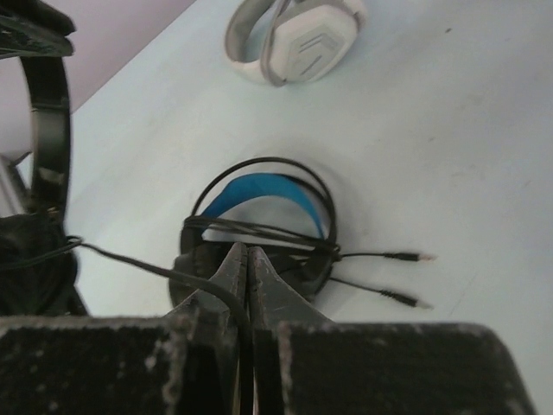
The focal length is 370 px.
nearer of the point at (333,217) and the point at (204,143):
point at (333,217)
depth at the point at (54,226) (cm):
21.6
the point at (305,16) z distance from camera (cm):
44.4
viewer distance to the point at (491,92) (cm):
44.4
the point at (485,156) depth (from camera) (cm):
41.5
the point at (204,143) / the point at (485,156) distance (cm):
35.5
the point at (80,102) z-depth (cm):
74.1
